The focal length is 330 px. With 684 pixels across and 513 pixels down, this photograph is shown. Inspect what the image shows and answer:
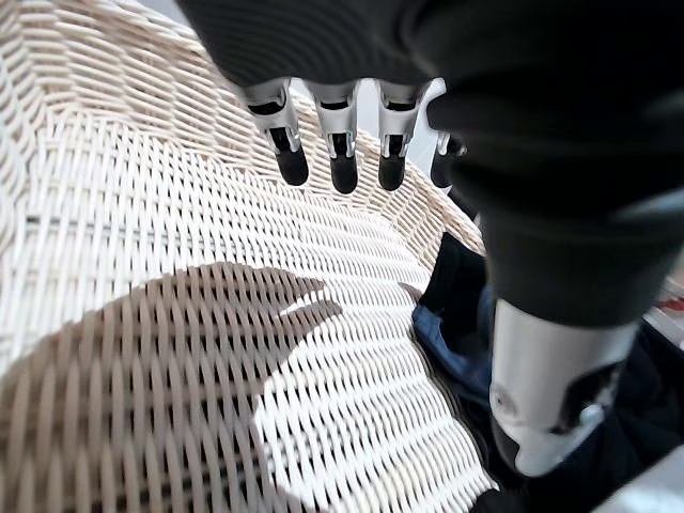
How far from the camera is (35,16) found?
0.496 ft

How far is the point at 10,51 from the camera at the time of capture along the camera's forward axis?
0.139 m

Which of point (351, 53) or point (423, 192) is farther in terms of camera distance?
point (423, 192)

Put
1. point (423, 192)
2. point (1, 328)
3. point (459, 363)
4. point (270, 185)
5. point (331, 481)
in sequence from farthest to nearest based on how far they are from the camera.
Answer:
point (423, 192) > point (270, 185) > point (459, 363) > point (331, 481) > point (1, 328)

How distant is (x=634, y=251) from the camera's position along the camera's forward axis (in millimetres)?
48

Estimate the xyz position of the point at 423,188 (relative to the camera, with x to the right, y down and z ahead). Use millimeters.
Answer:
(74, -88, 336)

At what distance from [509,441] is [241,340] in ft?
0.363

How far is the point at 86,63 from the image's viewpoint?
17.9 cm

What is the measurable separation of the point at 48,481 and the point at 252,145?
215 millimetres

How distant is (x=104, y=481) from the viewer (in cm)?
9.1

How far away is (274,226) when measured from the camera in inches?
8.75

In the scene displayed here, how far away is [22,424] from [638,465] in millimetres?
240

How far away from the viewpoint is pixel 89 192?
0.504 ft

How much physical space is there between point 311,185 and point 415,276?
0.120 m

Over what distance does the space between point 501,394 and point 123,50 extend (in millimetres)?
247

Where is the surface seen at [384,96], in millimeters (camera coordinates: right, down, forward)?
(12, -61, 114)

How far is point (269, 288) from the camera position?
18.1cm

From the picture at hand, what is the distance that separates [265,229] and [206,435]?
0.131 meters

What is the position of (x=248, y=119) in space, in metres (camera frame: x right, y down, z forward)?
(-0.070, -0.108, 0.232)

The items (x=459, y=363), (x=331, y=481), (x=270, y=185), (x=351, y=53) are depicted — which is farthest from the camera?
(x=270, y=185)

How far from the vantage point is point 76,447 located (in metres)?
0.093

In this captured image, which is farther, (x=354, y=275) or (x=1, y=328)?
(x=354, y=275)

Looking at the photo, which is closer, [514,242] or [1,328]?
[514,242]
